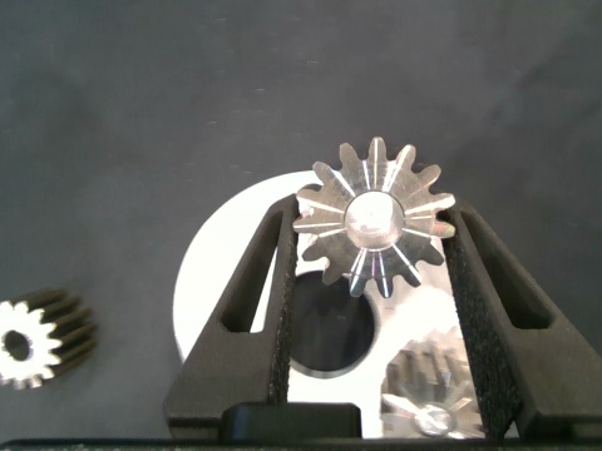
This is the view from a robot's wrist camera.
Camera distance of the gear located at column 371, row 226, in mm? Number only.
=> 105
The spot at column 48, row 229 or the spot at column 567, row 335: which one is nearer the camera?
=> spot at column 567, row 335
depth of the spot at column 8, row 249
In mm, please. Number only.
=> 217
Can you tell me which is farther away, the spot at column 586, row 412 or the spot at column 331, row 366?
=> spot at column 331, row 366
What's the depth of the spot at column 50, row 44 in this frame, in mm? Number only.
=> 201
